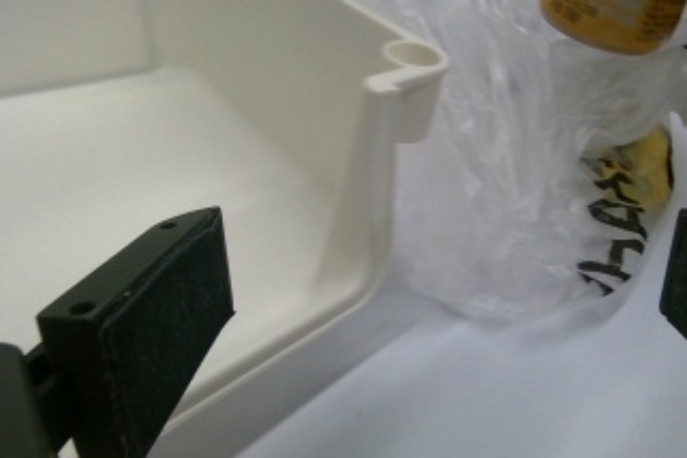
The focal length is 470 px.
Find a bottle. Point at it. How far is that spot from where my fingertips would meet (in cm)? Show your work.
Where the fingertips would meet: at (440, 244), depth ≈ 11.2 cm
Bottle: at (611, 1), depth ≈ 18.4 cm
Forward = object depth - fingertip depth = 18.4 - 11.2 = 7.2 cm
Right of the fingertips ≈ 7.5 cm
Down from the fingertips ≈ -9.3 cm
Straight-line distance = sqrt(forward^2 + right^2 + down^2) = sqrt(7.2^2 + 7.5^2 + (-9.3)^2) = 13.9 cm
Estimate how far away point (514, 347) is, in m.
0.161
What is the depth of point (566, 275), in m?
0.188
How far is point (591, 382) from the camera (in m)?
0.156
